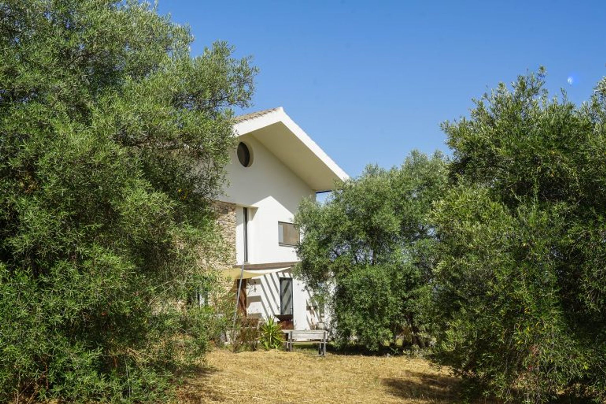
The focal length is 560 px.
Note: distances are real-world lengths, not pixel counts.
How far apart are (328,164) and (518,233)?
50.5ft

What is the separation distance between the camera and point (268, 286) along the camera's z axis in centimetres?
2225

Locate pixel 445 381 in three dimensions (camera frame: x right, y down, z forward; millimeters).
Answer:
(3154, 3970, 12469)

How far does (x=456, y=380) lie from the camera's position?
12367mm

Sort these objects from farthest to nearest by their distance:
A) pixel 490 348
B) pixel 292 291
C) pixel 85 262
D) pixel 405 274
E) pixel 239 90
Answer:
pixel 292 291 > pixel 405 274 > pixel 239 90 > pixel 490 348 > pixel 85 262

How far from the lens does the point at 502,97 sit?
8.75m

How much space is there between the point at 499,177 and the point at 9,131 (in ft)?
21.5

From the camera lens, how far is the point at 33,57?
23.4ft

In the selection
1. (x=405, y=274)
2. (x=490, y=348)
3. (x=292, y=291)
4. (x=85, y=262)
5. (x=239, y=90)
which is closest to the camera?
(x=85, y=262)

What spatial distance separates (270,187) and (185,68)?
1353cm

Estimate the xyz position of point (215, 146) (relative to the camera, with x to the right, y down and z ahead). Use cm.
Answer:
(-133, -84, 853)

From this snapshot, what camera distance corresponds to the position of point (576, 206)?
7242 millimetres

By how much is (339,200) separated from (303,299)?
311 inches

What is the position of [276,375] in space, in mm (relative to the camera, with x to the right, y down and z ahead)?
(-593, 3851, 12492)

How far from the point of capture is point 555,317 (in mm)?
6844

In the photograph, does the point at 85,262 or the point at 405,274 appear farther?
the point at 405,274

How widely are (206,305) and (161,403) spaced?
1.95 m

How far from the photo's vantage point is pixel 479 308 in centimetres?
768

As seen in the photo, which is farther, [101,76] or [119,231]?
[101,76]

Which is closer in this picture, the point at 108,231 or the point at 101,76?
the point at 108,231

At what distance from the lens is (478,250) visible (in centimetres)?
742

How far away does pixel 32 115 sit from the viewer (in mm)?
6766

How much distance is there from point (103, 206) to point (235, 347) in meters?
10.6
